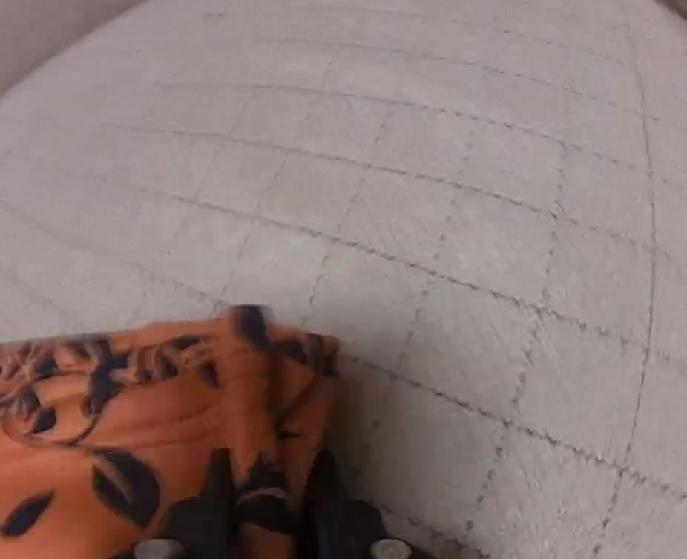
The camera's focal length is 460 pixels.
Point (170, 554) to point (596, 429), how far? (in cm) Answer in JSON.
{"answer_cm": 11.4}

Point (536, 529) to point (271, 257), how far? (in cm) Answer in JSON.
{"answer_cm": 12.5}

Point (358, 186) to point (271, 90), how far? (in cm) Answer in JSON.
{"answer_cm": 8.9}

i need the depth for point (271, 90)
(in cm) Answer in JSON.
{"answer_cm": 22.0}

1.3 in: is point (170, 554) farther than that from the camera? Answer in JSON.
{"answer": true}

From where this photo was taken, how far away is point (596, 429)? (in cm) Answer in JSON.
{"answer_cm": 11.2}

